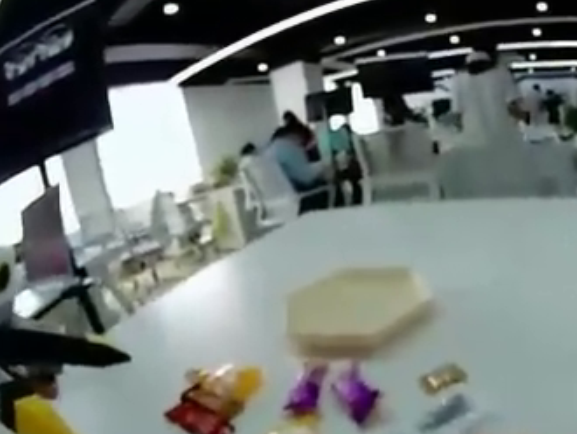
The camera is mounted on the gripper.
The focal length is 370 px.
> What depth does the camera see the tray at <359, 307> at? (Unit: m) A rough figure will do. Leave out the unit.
0.51
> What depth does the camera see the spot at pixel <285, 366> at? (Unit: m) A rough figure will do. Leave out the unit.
0.42
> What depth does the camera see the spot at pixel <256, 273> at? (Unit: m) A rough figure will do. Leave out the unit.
0.81
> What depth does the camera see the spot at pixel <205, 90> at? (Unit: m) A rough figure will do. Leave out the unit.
5.98
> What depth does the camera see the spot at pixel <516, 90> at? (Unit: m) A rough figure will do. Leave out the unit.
1.86
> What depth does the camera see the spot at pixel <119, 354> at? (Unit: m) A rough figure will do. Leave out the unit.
0.31
